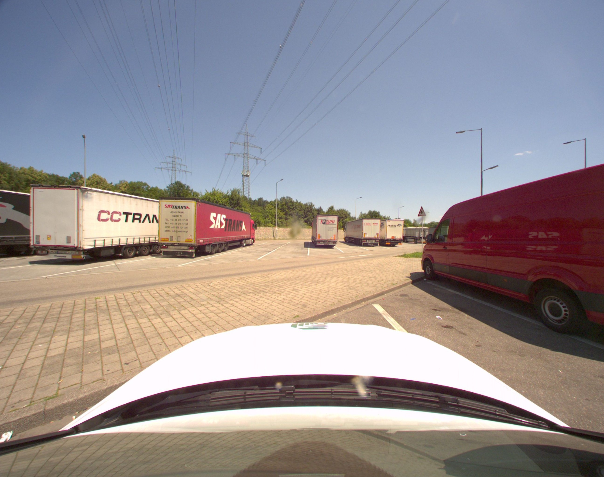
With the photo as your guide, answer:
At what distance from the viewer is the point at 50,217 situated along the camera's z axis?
37.5 ft

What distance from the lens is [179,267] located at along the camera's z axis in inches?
465

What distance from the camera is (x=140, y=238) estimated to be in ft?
50.6

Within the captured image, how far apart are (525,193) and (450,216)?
101 inches

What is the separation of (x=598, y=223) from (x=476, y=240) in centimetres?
246

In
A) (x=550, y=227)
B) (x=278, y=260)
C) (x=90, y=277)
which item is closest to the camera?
(x=550, y=227)

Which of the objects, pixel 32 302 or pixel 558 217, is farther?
pixel 32 302

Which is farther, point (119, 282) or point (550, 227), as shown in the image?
point (119, 282)

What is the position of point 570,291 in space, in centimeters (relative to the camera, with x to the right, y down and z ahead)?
(397, 81, 339)

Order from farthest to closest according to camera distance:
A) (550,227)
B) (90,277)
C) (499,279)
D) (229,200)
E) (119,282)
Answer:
(229,200) → (90,277) → (119,282) → (499,279) → (550,227)

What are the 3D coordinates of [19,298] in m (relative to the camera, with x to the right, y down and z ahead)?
(-7.00, 1.49, 5.51)

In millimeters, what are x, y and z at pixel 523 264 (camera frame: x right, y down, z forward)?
(4000, 498, 4161)

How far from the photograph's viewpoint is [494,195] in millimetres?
5077

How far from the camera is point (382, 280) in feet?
24.2

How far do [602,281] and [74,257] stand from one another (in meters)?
18.2

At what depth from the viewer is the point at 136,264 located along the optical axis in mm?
12416

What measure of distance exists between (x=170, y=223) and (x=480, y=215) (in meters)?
16.4

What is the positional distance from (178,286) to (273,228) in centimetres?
4295

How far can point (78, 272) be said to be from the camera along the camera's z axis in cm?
999

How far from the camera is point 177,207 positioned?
15054 millimetres

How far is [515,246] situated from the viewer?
435 centimetres

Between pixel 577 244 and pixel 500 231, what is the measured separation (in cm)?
151
